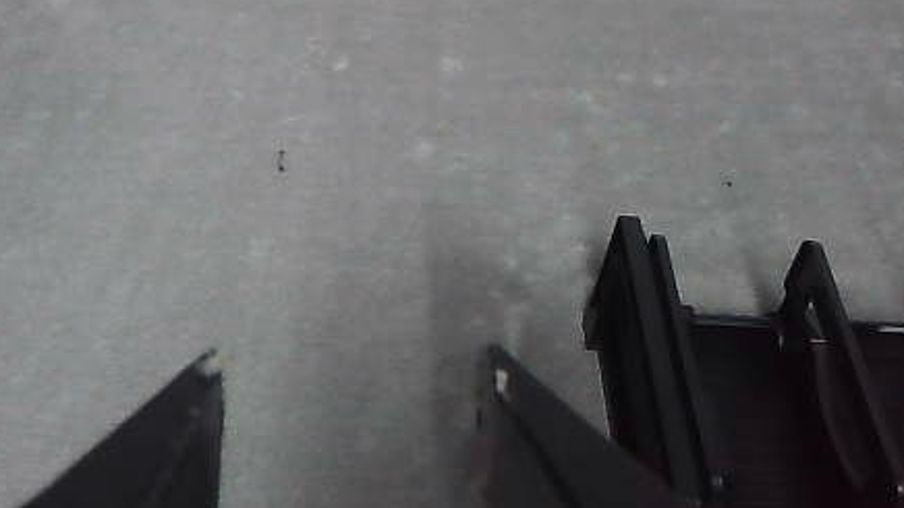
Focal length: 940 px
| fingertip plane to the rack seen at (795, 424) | 228 mm. |
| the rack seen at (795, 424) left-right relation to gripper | Right. |
